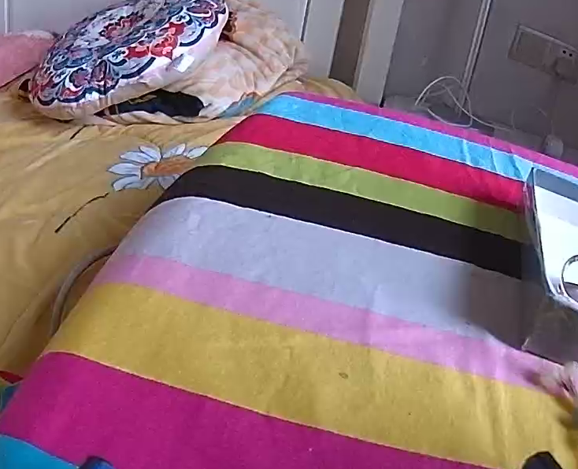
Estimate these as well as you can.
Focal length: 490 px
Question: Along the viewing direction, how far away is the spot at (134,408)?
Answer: Relative to the camera, the spot at (134,408) sits at a depth of 16 cm.

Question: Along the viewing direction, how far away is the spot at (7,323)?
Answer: Relative to the camera, the spot at (7,323) sits at a depth of 37 cm.

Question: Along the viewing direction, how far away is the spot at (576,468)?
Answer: Relative to the camera, the spot at (576,468) sits at a depth of 15 cm.

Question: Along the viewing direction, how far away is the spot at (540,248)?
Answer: Relative to the camera, the spot at (540,248) sits at a depth of 22 cm.

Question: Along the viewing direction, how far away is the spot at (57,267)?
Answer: Relative to the camera, the spot at (57,267) sits at a depth of 44 cm.

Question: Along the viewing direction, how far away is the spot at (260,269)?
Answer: Relative to the camera, the spot at (260,269) sits at a depth of 23 cm.

